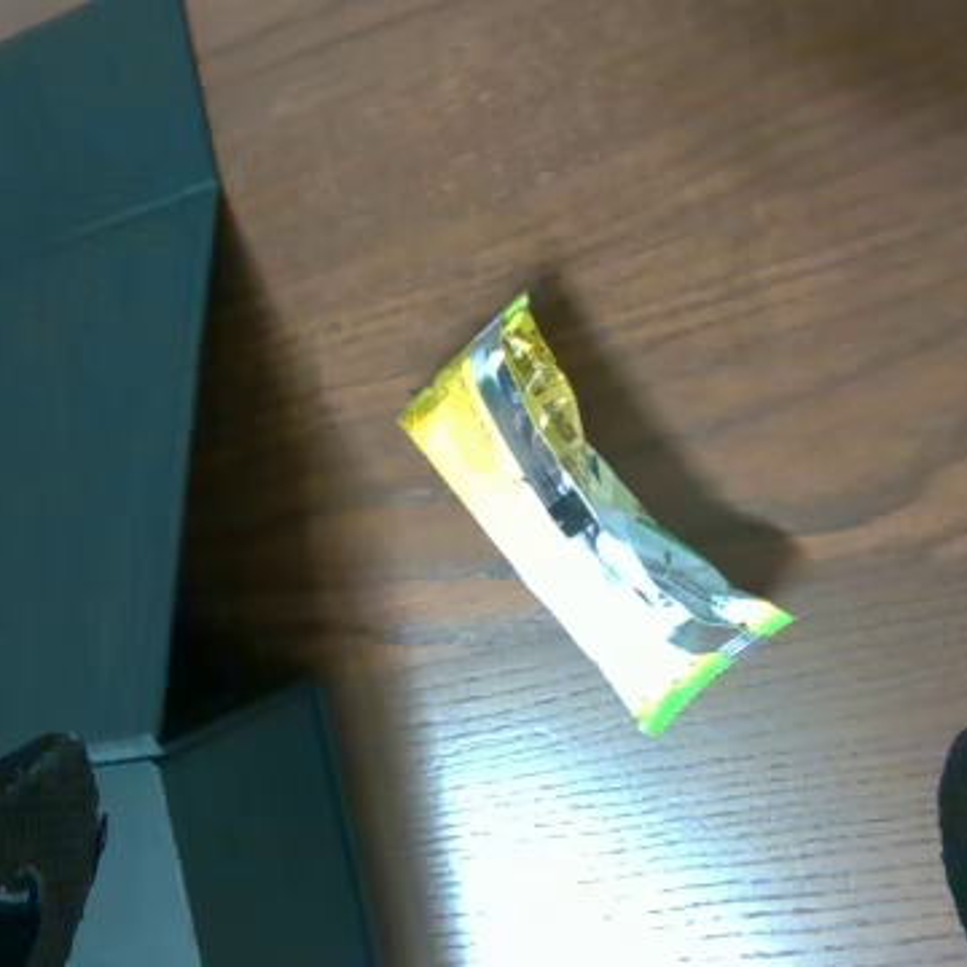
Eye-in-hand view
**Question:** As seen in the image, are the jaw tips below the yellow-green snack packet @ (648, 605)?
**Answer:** yes

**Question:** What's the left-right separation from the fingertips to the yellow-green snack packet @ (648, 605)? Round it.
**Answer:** right by 4 cm

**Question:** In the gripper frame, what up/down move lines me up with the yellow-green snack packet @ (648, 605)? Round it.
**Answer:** down by 5 cm

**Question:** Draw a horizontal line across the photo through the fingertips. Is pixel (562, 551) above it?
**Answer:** yes

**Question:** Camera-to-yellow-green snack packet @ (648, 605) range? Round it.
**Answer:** 22 cm

